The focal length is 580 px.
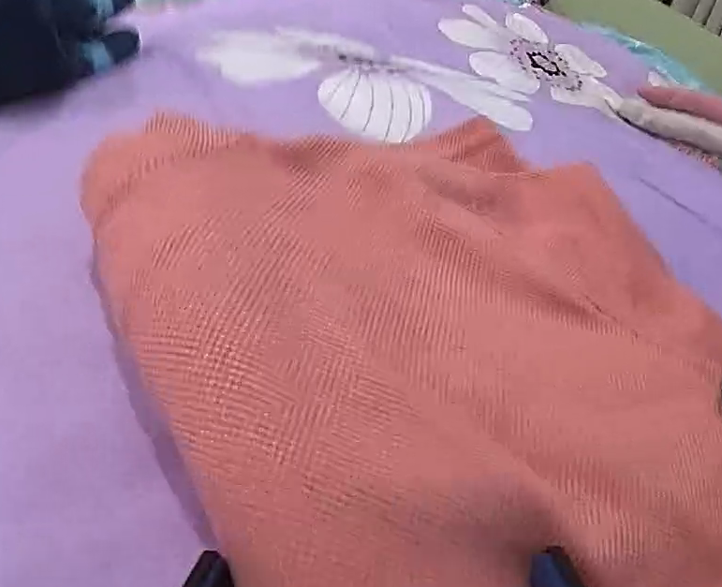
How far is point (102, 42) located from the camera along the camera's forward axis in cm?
31.7

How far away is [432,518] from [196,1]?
0.612 m

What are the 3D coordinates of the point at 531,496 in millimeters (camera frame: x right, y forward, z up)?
(36, 112, -42)

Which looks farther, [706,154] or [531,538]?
[706,154]

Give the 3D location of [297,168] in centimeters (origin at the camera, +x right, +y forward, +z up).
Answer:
(-2.1, 18.7, 4.2)

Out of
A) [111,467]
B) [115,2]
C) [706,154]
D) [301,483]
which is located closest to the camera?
[301,483]

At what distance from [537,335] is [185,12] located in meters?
0.490

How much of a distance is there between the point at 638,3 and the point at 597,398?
3.948ft

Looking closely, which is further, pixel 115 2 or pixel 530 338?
pixel 115 2

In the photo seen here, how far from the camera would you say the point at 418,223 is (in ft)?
0.607

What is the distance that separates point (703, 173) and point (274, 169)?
344 mm

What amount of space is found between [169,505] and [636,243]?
19.4 centimetres

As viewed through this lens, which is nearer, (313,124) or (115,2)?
(313,124)

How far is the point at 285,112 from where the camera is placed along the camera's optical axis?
0.262 metres

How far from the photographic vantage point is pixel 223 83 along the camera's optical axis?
0.910ft

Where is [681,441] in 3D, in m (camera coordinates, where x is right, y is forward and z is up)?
(0.090, 0.139, -0.038)

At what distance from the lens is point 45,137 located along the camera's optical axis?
22.2 cm

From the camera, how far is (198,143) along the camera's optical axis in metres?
0.170

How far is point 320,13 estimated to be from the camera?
52.9 centimetres

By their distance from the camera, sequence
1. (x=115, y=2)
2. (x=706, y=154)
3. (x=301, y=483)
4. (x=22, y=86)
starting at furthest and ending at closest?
(x=706, y=154) → (x=115, y=2) → (x=22, y=86) → (x=301, y=483)

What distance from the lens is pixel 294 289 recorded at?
13.4cm

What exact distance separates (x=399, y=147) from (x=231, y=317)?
0.141 m

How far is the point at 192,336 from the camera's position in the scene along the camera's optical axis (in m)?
0.120
